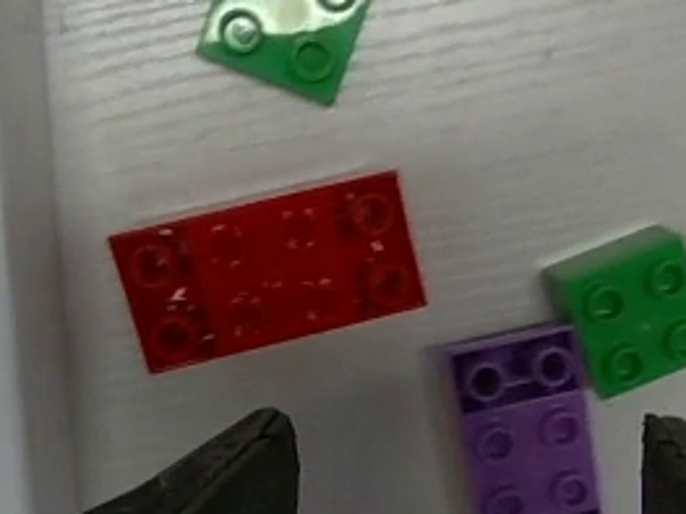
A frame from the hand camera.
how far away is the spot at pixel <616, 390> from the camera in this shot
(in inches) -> It's about 9 inches away.
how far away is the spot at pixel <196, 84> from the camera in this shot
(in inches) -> It's about 9 inches away.
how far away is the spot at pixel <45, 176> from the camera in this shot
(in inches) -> It's about 9 inches away.
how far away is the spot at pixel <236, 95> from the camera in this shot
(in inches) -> It's about 10 inches away.
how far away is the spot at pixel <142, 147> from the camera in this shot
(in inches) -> It's about 10 inches away.
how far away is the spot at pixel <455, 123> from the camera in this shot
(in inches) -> It's about 10 inches away.
